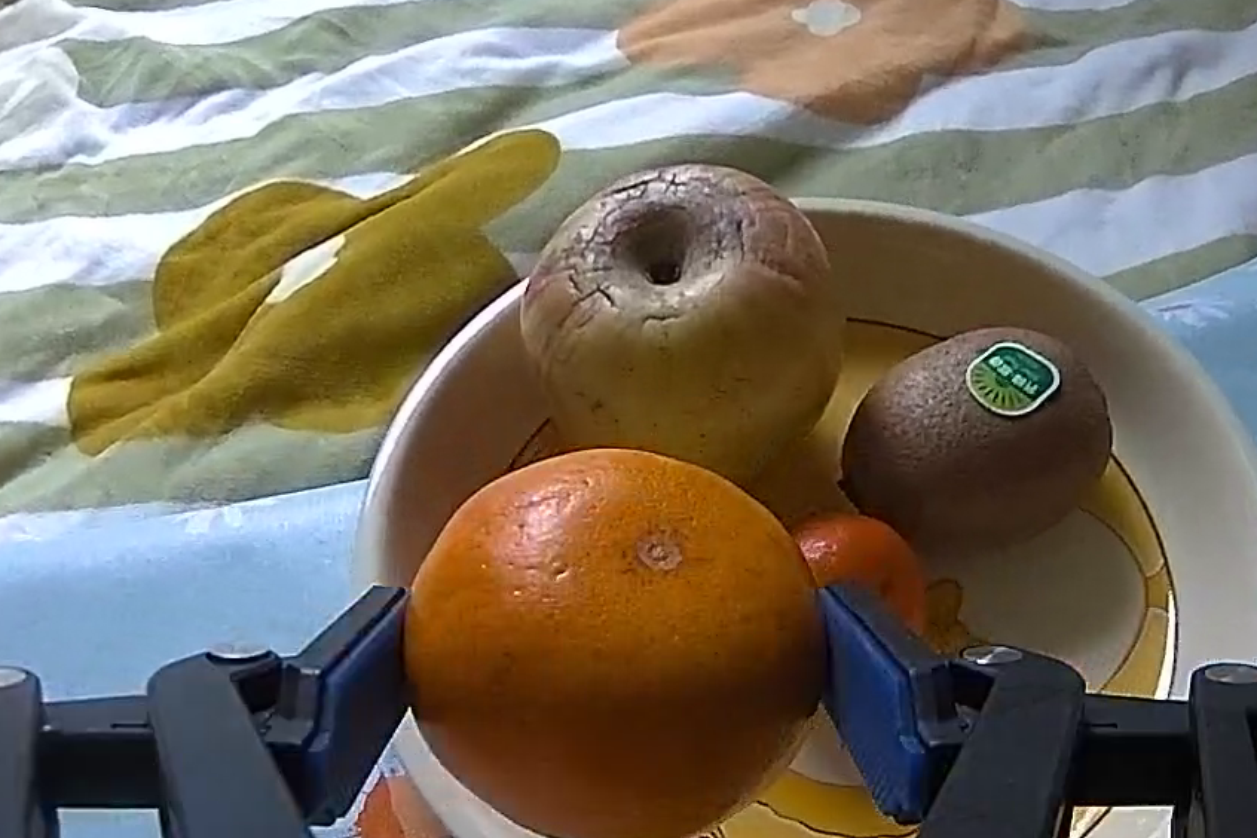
The bowl at pixel (1167, 577) would linger in the frame longest under a pan in which direction, right or left? right
Taking x to grow rightward, would the offset dx = x_object - x_centre for the bowl at pixel (1167, 577) be positive or negative? positive
